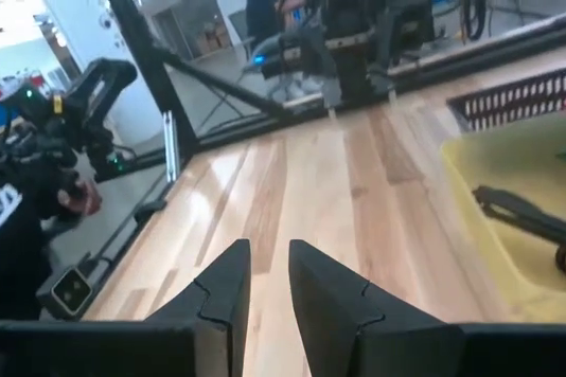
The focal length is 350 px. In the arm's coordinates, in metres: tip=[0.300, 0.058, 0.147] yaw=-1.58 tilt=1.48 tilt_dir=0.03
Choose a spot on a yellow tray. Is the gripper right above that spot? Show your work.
Yellow tray: pixel (503, 158)
Spot straight below the gripper: below the picture
Offset right in the picture ≈ 0.199 m
Offset up in the picture ≈ 0.197 m
Picture right, in the arm's axes = (cos(yaw), sin(yaw)) = (cos(-1.58), sin(-1.58)) = (-0.009, -1.000)
Picture up, in the arm's axes = (-sin(yaw), cos(yaw)) = (1.000, -0.009)
Move = offset right · picture right + offset up · picture up = 0.199 · (-0.009, -1.000) + 0.197 · (1.000, -0.009) = (0.195, -0.201) m
Goal = tip + move = (0.300, 0.058) + (0.195, -0.201) = (0.495, -0.143) m
Length of the move = √(0.195² + (-0.201)²) = 0.280 m
Lined up (within 0.02 m)? 0.280 ≥ 0.02, so no
